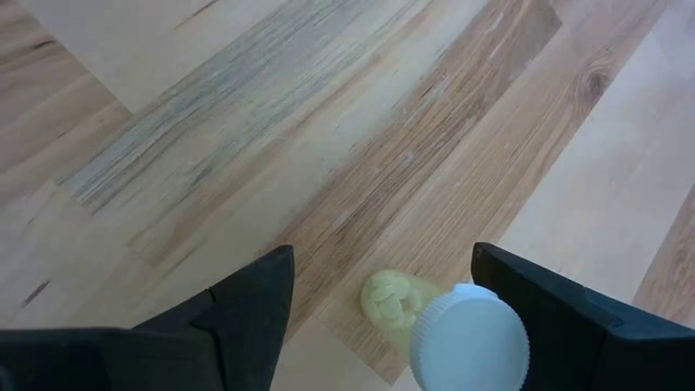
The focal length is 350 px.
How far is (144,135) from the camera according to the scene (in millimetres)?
110

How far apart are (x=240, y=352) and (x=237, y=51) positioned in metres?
0.10

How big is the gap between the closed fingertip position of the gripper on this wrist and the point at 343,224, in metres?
0.03

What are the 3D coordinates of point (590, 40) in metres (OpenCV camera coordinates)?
(0.129, -0.085, 0.187)

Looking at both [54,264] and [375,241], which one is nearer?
[54,264]

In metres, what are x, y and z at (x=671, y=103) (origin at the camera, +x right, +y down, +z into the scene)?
(0.192, -0.057, 0.209)

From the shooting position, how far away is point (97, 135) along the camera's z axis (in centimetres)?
10.5

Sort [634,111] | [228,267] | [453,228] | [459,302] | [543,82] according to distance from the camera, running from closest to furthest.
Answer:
[459,302], [228,267], [453,228], [543,82], [634,111]

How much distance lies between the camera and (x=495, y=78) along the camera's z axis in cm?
16.2

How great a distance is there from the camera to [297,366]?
0.399 ft

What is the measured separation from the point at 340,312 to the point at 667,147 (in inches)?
8.54

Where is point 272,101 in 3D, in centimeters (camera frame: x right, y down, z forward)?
(-2.8, -3.5, 12.5)

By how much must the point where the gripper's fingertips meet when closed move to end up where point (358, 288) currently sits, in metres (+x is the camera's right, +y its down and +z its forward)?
(-0.007, 0.014, 0.022)

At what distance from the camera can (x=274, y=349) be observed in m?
0.09

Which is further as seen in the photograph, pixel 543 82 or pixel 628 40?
pixel 628 40

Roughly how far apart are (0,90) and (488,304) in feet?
0.45

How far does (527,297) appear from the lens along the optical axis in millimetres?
78

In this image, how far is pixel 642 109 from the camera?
7.83 inches

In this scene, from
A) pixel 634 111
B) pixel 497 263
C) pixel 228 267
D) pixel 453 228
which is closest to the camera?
pixel 497 263

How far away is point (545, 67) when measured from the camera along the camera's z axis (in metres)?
0.17

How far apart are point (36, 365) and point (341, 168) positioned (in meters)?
0.10

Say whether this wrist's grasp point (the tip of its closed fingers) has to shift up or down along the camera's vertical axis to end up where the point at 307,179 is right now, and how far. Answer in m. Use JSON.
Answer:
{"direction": "up", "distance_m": 0.026}

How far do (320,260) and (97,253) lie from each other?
0.07m

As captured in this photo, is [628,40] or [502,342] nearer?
[502,342]

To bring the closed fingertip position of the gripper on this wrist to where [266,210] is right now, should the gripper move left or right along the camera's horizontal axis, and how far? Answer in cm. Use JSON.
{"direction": "left", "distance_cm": 3.9}

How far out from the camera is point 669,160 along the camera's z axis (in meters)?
0.20

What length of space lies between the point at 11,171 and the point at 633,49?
0.29 metres
